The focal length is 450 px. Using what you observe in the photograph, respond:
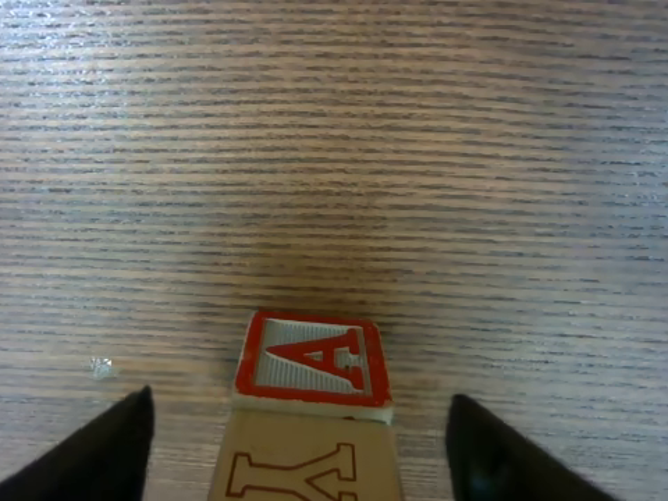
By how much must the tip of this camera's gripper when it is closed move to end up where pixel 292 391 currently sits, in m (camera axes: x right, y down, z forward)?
(0.000, -0.008, -0.011)

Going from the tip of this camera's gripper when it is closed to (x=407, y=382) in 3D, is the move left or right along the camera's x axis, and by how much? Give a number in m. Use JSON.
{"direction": "right", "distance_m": 0.026}

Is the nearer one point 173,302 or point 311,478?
point 311,478

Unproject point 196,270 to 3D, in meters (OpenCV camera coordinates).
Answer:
(-0.032, 0.005, 0.104)

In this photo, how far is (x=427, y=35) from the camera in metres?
0.085

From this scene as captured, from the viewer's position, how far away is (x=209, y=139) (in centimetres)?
9.2

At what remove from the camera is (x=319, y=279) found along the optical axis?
0.346ft

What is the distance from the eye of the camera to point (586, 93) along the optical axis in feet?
0.297

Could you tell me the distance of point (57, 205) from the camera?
9.7 cm

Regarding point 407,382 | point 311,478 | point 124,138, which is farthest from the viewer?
point 407,382

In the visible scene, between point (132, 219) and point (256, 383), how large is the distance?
4.7 cm

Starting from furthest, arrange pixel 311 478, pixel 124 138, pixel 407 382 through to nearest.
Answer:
pixel 407 382 → pixel 124 138 → pixel 311 478

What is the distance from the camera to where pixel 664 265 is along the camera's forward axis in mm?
106

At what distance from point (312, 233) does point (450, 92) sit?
0.131 ft

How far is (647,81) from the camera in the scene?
0.090m

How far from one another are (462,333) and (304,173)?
5.5cm

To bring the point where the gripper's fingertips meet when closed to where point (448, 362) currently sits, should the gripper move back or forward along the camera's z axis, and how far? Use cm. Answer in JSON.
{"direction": "forward", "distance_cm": 2.1}

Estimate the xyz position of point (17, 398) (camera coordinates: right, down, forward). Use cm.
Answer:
(-8.9, 4.2, 12.0)

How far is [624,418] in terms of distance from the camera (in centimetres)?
12.4

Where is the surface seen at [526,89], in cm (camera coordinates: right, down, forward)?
(3.7, -3.1, 9.0)

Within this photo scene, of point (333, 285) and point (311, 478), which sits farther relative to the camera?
point (333, 285)

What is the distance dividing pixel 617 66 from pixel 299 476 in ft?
0.306

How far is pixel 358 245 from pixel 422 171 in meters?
0.021

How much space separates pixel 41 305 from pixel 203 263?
45mm

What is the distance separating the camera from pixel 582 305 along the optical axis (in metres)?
0.110

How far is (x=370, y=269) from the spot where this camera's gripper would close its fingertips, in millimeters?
36
